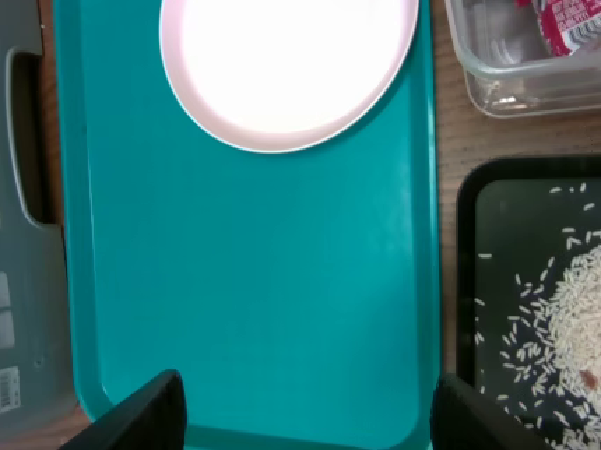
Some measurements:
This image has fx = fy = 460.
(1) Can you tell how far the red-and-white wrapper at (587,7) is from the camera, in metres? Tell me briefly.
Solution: Roughly 0.215 meters.
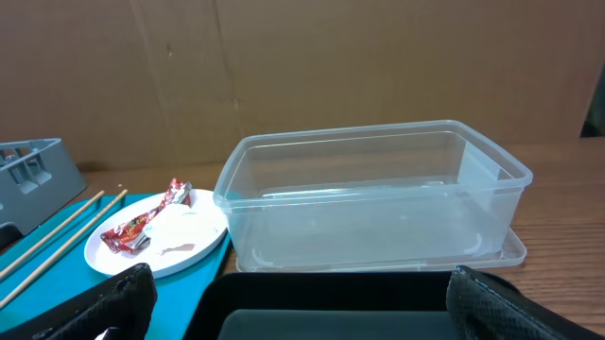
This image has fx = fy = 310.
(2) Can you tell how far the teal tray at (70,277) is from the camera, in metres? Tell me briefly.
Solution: Roughly 0.369 meters.
